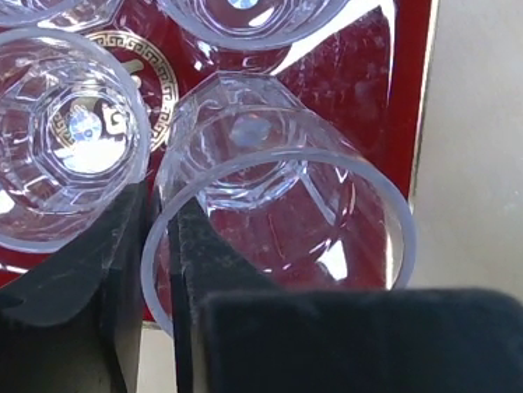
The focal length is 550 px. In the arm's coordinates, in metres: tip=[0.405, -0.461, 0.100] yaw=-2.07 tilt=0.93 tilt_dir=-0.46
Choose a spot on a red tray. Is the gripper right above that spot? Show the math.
Red tray: at (399, 129)
Where the gripper would land: (158, 196)
Error right in the image ≈ 0.087 m
Error up in the image ≈ 0.020 m
Image right, in the arm's axes = (cos(yaw), sin(yaw)) = (cos(-2.07), sin(-2.07)) = (-0.479, -0.878)
Image up, in the arm's axes = (-sin(yaw), cos(yaw)) = (0.878, -0.479)
Move = error right × image right + error up × image up = 0.087 × (-0.479, -0.878) + 0.020 × (0.878, -0.479) = (-0.024, -0.086) m
New position = tip + move = (0.405, -0.461) + (-0.024, -0.086) = (0.381, -0.547) m
Length of the move = √((-0.024)² + (-0.086)²) = 0.089 m
Lined up (within 0.02 m)? 0.089 ≥ 0.02, so no
